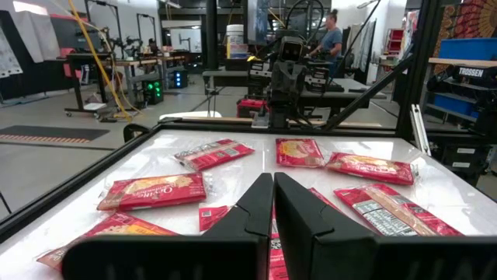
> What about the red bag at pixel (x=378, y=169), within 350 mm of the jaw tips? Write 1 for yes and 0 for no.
0
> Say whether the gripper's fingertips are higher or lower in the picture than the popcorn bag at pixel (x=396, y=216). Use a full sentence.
In the picture, the gripper's fingertips appear higher than the popcorn bag at pixel (x=396, y=216).
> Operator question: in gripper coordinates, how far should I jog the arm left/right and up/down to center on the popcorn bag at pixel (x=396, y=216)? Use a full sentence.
To line the gripper up with the popcorn bag at pixel (x=396, y=216) in its own frame, it should move 196 mm to the right and 165 mm down.
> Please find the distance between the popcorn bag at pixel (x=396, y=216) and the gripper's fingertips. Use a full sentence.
Measured from the fingertips, the popcorn bag at pixel (x=396, y=216) is 326 mm away.
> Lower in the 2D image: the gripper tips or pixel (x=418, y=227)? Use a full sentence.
In the 2D image, pixel (x=418, y=227) appears lower than the gripper tips.
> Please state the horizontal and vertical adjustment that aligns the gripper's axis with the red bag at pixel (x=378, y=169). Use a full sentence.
The in-plane displacement from the gripper axis to the red bag at pixel (x=378, y=169) amounts to 238 mm to the right and 161 mm down.
